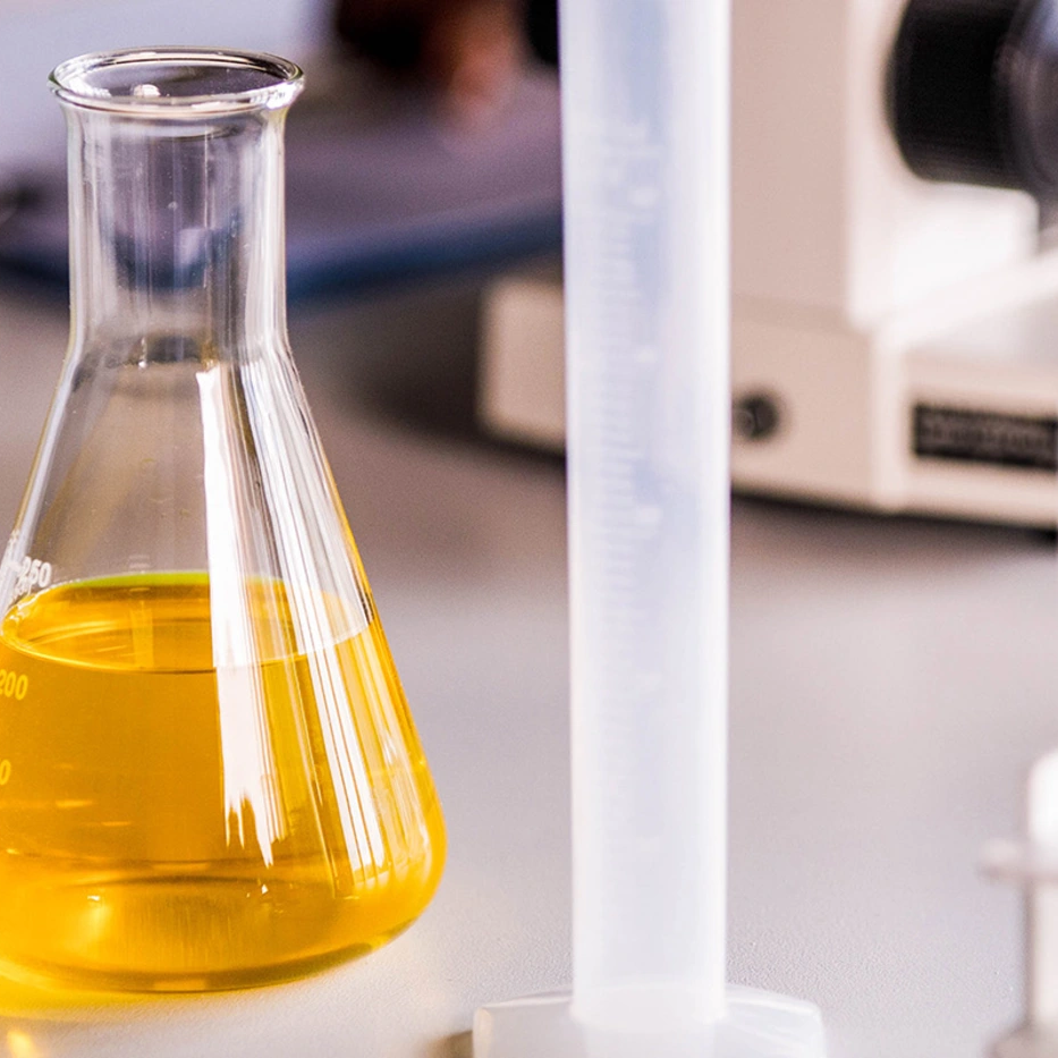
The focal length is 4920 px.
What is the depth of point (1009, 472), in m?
0.990
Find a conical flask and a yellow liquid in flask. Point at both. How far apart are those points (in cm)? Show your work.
Conical flask: at (180, 601), depth ≈ 76.1 cm
Yellow liquid in flask: at (178, 793), depth ≈ 74.8 cm
Difference across the image ≈ 2.9 cm
Depth difference = 76.1 − 74.8 = 1.3 cm
Straight-line distance = √(difference across the image² + depth difference²) = √(2.9² + 1.3²) = 3.2 cm
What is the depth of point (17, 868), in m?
0.757
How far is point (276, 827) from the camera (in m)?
0.755
